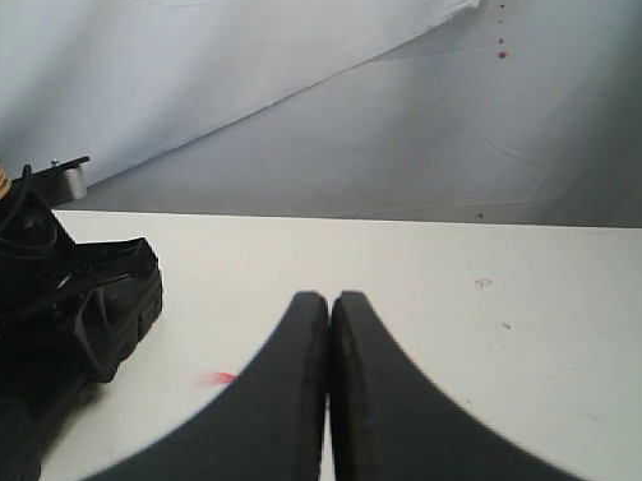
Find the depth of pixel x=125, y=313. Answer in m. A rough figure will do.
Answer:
approximately 0.47 m
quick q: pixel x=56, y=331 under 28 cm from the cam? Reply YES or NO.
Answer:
NO
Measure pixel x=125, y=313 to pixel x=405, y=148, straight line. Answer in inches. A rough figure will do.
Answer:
approximately 23 in
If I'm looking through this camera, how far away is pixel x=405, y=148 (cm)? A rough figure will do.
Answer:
approximately 95 cm
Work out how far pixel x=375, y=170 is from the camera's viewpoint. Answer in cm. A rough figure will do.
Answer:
approximately 97 cm
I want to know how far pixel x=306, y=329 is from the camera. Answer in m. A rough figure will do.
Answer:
approximately 0.10 m
